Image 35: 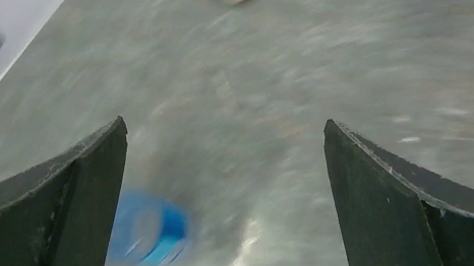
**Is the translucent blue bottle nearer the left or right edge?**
left

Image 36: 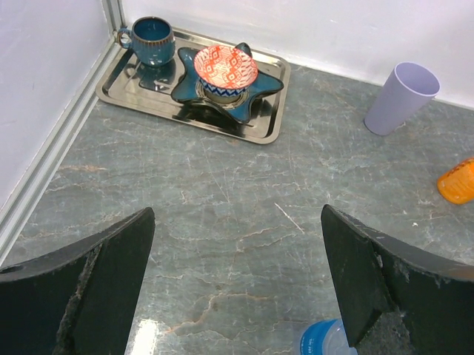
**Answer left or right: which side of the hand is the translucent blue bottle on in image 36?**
right

